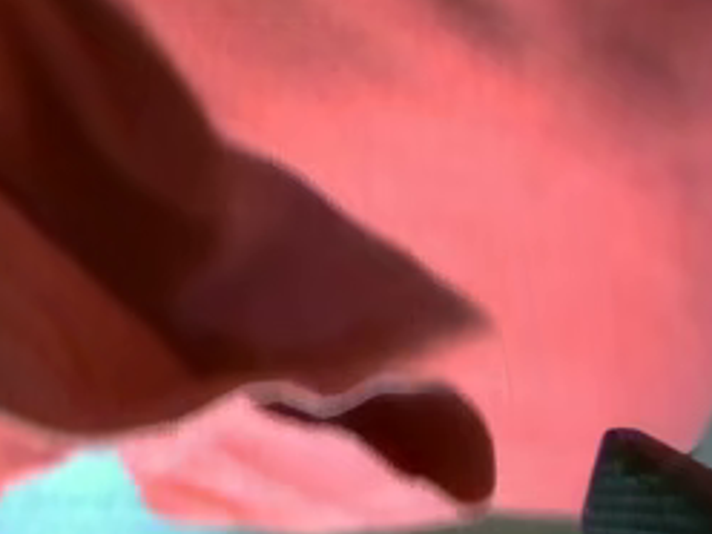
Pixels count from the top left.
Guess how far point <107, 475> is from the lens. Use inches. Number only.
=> 8.9
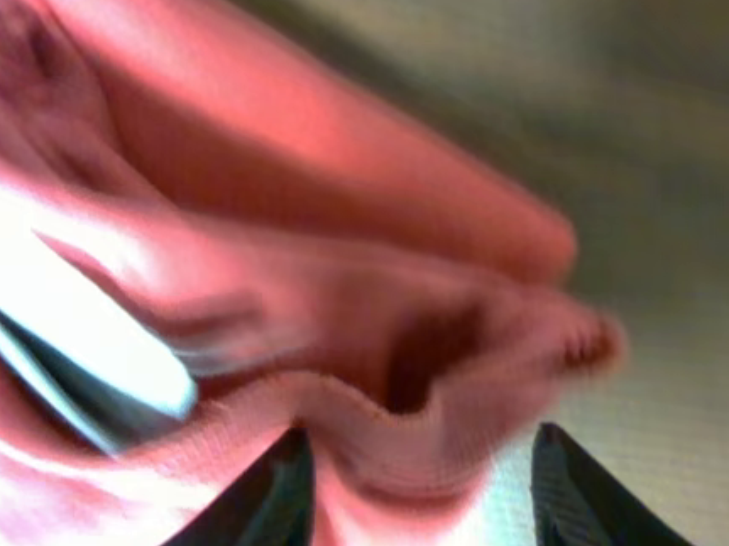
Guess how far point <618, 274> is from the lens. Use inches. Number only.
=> 4.7
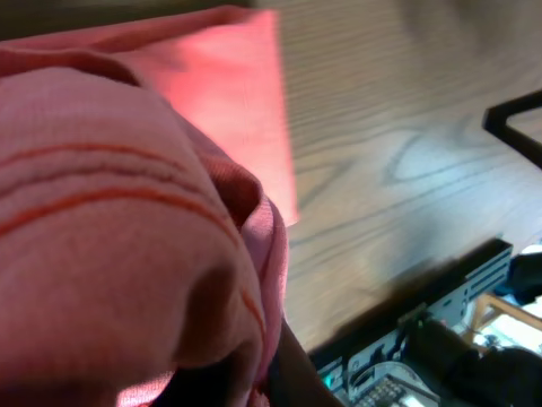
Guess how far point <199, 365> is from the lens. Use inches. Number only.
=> 2.6
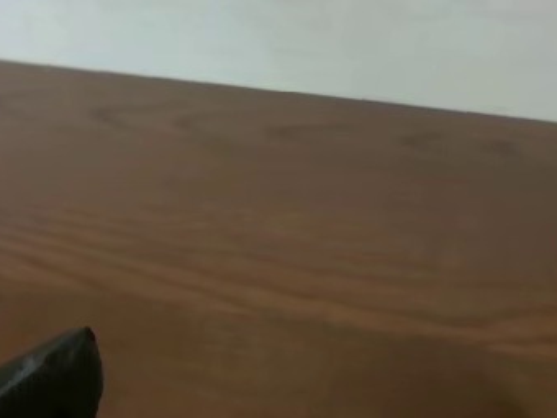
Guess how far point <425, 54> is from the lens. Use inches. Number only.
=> 21.6
